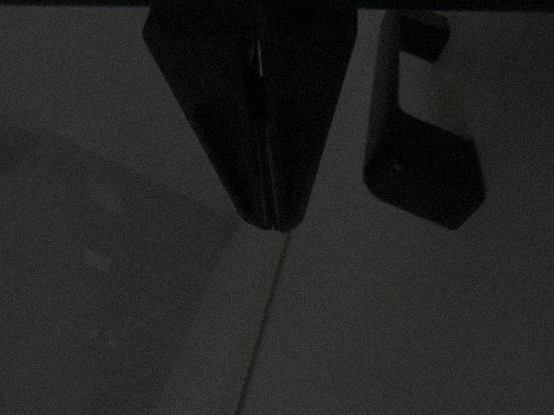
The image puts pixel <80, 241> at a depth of 97.1 cm.
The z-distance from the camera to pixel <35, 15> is 87.1 cm.
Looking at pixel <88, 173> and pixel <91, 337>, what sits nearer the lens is pixel <91, 337>.
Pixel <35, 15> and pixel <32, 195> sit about 42.7 cm from each other.
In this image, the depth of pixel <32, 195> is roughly 99.0 cm.
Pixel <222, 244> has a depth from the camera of 111.9 cm.
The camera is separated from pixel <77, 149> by 112.0 cm.
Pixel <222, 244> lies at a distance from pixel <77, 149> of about 50.2 cm.
